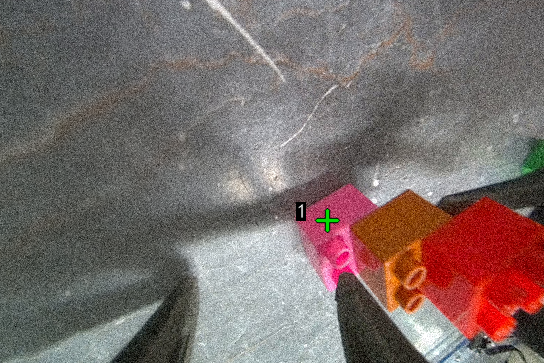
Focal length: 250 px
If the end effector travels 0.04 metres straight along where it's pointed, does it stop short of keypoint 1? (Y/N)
N

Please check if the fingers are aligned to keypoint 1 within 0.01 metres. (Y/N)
N

